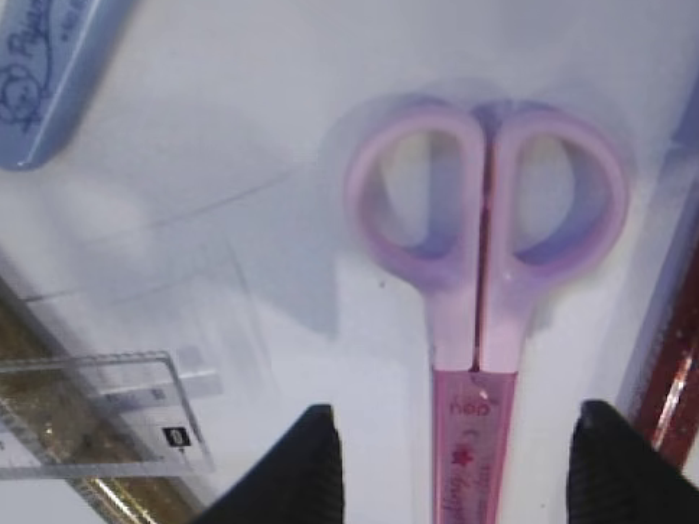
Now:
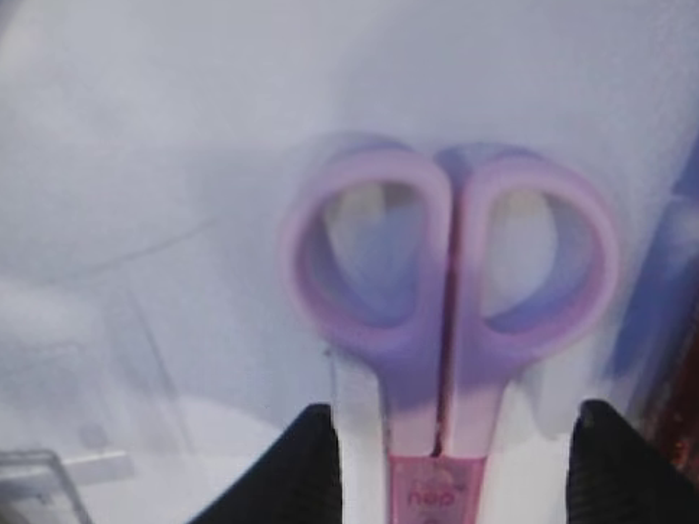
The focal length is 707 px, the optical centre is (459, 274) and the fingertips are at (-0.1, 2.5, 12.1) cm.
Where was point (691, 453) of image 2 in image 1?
[691, 366]
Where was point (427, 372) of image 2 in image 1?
[465, 298]
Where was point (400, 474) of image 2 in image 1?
[443, 386]
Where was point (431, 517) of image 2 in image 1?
[470, 427]
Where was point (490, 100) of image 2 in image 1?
[517, 61]
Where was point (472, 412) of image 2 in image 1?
[504, 332]
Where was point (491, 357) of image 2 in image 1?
[521, 285]
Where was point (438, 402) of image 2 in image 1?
[475, 323]
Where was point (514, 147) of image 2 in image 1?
[538, 102]
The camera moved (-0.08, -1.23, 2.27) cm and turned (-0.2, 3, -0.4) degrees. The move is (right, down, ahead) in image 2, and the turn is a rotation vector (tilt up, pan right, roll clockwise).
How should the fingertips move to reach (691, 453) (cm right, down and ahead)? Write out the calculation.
Same point in image 1: (691, 366)
Lens distortion: small
With the camera's turn undone = (691, 366) rotated by (0.2, -3, 0.4) degrees = (650, 364)
Disparity in y = 364 − 453 = -89 px
Pixels from centre = 364 − 274 = 90 px
Depth = (focal length × move down − pixels from centre × move ahead) ÷ disparity = (707 × (-1.23) − 90 × 2.27) ÷ (-89) = (-869.61 − 204.3) ÷ (-89) = -1073.91 ÷ (-89) = 12.1 cm
Right of the camera = (x − centre x) × depth ÷ focal length = (691 − 459) × 12.1 ÷ 707 = 4.0 cm
Down from the camera = (y − centre y) × depth ÷ focal length = (453 − 274) × 12.1 ÷ 707 = 3.1 cm
Offset = (right, down, depth) − fingertips = (4.0, 3.1, 12.1) − (-0.1, 2.5, 12.1) = (4.1, 0.6, 0.0) cm
Between the fingers? maybe
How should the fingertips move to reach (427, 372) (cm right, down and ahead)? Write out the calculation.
Same point in image 1: (465, 298)
Lens distortion: small
With the camera's turn undone = (465, 298) rotated by (0.2, -3, 0.4) degrees = (428, 295)
Disparity in y = 295 − 372 = -77 px
Pixels from centre = 295 − 274 = 21 px
Depth = (focal length × move down − pixels from centre × move ahead) ÷ disparity = (707 × (-1.23) − 21 × 2.27) ÷ (-77) = (-869.61 − 47.67) ÷ (-77) = -917.28 ÷ (-77) = 11.9 cm
Right of the camera = (x − centre x) × depth ÷ focal length = (427 − 459) × 11.9 ÷ 707 = -0.5 cm
Down from the camera = (y − centre y) × depth ÷ focal length = (372 − 274) × 11.9 ÷ 707 = 1.6 cm
Offset = (right, down, depth) − fingertips = (-0.5, 1.6, 11.9) − (-0.1, 2.5, 12.1) = (-0.4, -0.9, -0.2) cm
Between the fingers? yes
